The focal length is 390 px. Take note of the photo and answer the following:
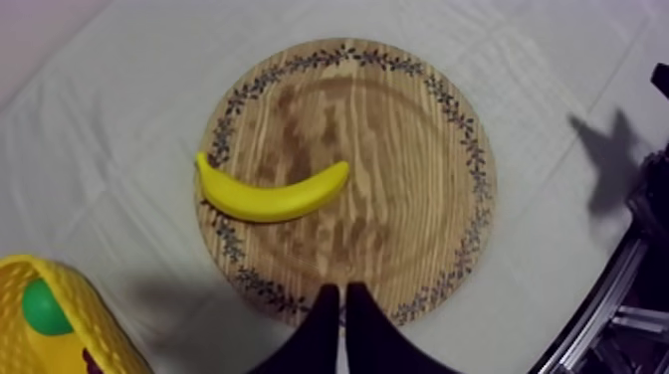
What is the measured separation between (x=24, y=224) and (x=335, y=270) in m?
0.384

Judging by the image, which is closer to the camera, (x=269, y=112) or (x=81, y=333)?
(x=81, y=333)

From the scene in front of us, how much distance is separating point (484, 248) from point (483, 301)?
55 mm

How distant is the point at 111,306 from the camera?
35.1 cm

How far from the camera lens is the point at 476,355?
1.142ft

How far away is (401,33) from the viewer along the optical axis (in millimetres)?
389

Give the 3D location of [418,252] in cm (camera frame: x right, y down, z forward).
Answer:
(8.1, 5.9, 36.2)

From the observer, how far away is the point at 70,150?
371 mm

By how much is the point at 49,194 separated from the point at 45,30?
225 mm

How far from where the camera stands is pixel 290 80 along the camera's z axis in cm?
37.7

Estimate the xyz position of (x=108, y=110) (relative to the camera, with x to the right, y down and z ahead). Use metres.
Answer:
(-0.258, -0.091, 0.378)

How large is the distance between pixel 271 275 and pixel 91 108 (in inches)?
11.27

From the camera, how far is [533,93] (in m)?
0.382

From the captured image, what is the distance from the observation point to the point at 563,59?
15.30 inches

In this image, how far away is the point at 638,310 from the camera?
0.344 meters

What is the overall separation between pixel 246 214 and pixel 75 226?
214mm

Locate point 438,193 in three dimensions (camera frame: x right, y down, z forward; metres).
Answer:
(0.102, 0.003, 0.369)

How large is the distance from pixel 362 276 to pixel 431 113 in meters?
0.173

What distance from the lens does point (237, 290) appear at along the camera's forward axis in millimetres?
353

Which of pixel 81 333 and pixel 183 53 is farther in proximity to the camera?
pixel 183 53

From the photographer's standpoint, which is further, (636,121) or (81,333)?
(636,121)
